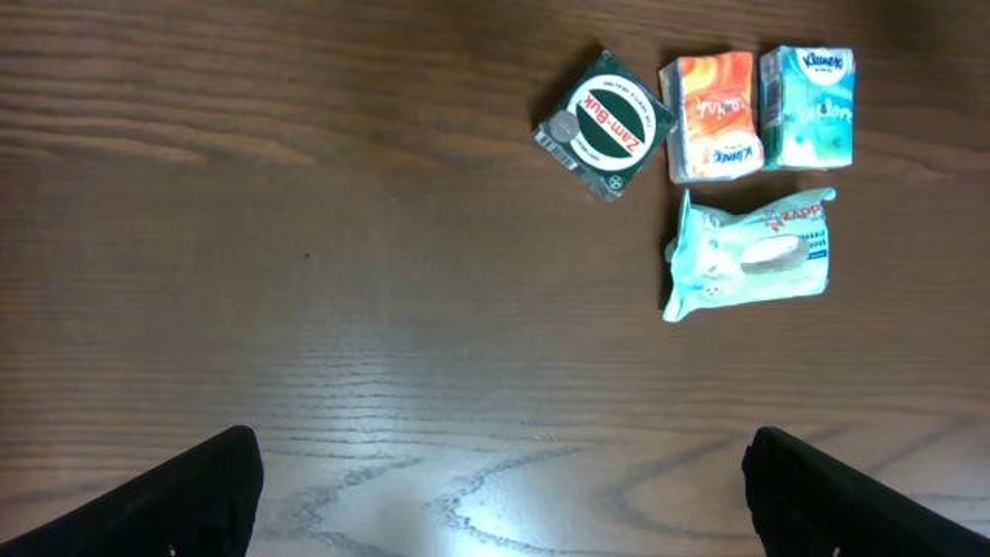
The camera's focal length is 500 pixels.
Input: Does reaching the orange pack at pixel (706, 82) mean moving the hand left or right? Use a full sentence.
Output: With respect to the fingers, the orange pack at pixel (706, 82) is located on the right.
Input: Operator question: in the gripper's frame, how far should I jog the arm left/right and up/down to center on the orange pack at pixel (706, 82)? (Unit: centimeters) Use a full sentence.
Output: Move the gripper 12.4 cm to the right and 4.6 cm up.
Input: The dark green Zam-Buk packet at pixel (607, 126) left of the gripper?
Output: no
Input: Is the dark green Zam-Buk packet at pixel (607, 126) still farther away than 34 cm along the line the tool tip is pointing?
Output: no
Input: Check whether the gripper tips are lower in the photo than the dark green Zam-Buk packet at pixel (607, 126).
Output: Yes.
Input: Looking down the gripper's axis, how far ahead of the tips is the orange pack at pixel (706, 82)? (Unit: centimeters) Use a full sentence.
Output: In the gripper's forward direction, the gap from the tips to the orange pack at pixel (706, 82) measures 25.0 cm.
